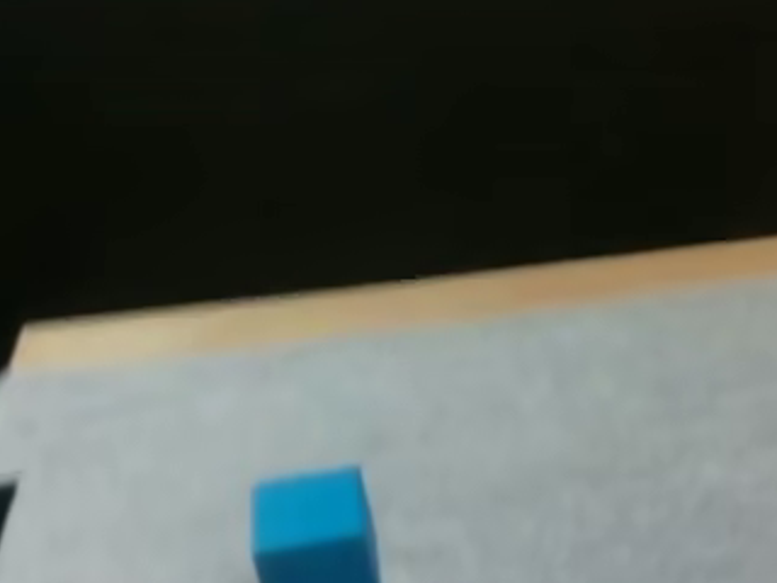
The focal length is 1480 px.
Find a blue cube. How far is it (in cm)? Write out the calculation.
Position in the image: (314, 540)
Opposite edges: (253, 558), (376, 541)
Size in pixels = √((376 - 253)² + (558 - 541)²) = 124 px
Real size ≈ 4.0 cm
Distance from the camera = focal length · real size / size in pixels = 1480 · 4.0 / 124 = 47.7 cm
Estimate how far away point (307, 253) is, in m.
1.032
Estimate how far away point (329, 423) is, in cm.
67.5
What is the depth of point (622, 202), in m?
1.042
